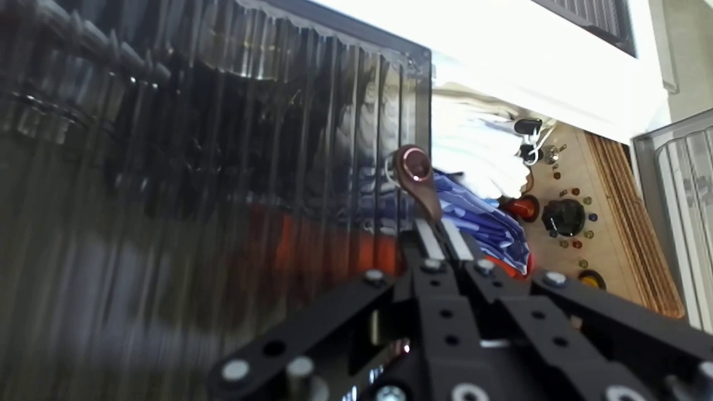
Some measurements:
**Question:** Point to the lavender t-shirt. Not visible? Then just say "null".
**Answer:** null

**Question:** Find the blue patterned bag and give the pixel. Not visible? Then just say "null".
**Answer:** <484, 219>

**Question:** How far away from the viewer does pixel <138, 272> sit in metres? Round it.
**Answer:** 0.14 m

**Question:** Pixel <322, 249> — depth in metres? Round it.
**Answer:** 0.18 m

